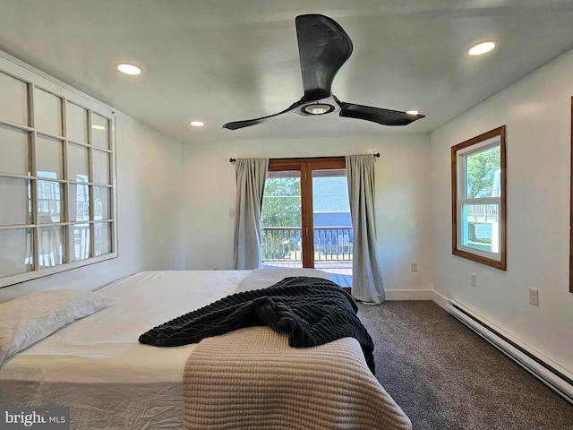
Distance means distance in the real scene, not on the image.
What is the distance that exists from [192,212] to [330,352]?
333 centimetres

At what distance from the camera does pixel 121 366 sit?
1.12 m

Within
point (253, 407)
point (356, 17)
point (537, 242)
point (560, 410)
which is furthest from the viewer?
point (537, 242)

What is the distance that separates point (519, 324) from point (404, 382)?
1145 millimetres

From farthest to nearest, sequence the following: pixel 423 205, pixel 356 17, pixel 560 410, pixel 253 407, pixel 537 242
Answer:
1. pixel 423 205
2. pixel 537 242
3. pixel 560 410
4. pixel 356 17
5. pixel 253 407

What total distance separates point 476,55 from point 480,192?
152 centimetres

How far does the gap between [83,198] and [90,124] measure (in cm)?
64

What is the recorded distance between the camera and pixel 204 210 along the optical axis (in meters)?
3.96

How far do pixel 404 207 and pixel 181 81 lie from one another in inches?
123

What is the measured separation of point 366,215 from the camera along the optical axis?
11.9 ft

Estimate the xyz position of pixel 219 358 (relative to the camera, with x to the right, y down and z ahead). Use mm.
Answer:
(-282, 608, 1115)

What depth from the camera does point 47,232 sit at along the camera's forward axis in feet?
6.08

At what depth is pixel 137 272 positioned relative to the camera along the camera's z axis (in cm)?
284

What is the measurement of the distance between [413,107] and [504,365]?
2401mm

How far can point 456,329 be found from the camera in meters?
2.78

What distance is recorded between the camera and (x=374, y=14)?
132 cm

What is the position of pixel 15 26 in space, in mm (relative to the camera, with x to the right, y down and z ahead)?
(-1415, -985, 1377)

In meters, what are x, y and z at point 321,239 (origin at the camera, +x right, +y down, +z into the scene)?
(0.54, 0.37, 3.99)

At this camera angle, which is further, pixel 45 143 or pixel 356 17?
pixel 45 143

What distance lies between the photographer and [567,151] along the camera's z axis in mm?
1766

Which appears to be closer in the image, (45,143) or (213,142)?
(45,143)

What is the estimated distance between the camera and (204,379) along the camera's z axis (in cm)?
106

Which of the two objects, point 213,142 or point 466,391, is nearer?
point 466,391
